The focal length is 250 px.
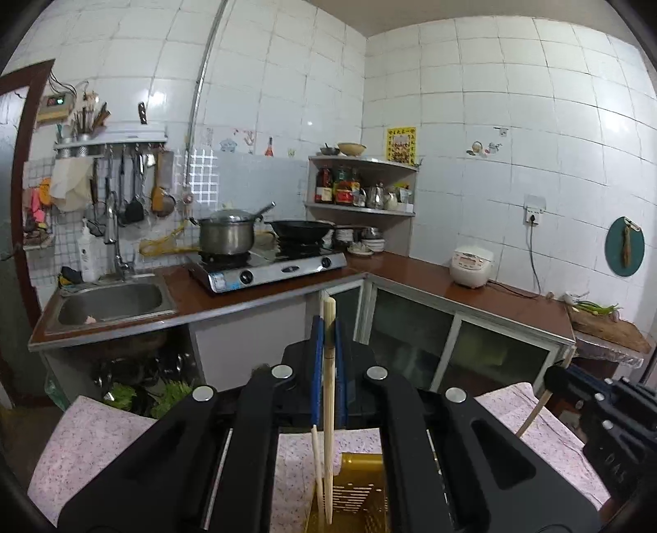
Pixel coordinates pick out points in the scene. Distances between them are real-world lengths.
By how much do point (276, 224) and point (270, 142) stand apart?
559 millimetres

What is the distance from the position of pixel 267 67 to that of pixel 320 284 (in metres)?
1.346

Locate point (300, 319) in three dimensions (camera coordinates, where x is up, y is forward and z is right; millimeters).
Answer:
(-276, 1178, -133)

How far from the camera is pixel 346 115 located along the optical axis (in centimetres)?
175.3

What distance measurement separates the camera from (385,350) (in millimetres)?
1365

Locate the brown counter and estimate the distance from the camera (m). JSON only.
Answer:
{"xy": [411, 275], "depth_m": 1.335}

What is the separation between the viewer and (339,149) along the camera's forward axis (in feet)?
5.025

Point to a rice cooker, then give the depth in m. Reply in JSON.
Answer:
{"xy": [471, 267], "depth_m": 1.124}

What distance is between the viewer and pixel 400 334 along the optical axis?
1276 millimetres

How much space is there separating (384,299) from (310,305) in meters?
0.406

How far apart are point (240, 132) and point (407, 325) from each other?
138.7cm

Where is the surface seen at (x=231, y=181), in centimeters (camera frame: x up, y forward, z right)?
(43.8, 127.7, -53.1)

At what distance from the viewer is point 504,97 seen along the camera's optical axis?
1.059 meters

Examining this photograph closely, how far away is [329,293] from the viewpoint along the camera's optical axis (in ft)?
3.848

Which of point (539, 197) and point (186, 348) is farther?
point (539, 197)

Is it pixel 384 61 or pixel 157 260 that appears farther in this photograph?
pixel 384 61

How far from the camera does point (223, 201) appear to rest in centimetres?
126.8

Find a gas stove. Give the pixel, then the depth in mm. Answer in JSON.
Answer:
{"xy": [267, 267], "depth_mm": 985}

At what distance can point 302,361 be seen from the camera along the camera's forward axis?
0.086 meters

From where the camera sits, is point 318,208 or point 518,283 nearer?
point 518,283
